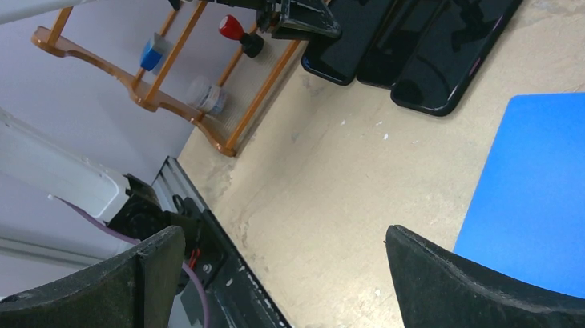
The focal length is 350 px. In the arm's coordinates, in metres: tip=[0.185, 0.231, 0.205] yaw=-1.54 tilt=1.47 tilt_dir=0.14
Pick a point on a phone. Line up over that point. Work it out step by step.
Phone: pixel (332, 54)
Where the gripper would land: (464, 303)
Gap right in the picture ≈ -0.076 m
Gap up in the picture ≈ 0.330 m
Picture right, in the arm's axes = (cos(yaw), sin(yaw)) = (cos(-1.54), sin(-1.54)) = (0.031, -1.000)
Picture up, in the arm's axes = (-sin(yaw), cos(yaw)) = (1.000, 0.031)
Move = gap right × picture right + gap up × picture up = -0.076 × (0.031, -1.000) + 0.330 × (1.000, 0.031) = (0.328, 0.086) m
Target = tip + move = (0.185, 0.231) + (0.328, 0.086) = (0.513, 0.317) m
Length of the move = √(0.328² + 0.086²) = 0.339 m
Lined up before the move (within 0.02 m)? 0.339 ≥ 0.02, so no
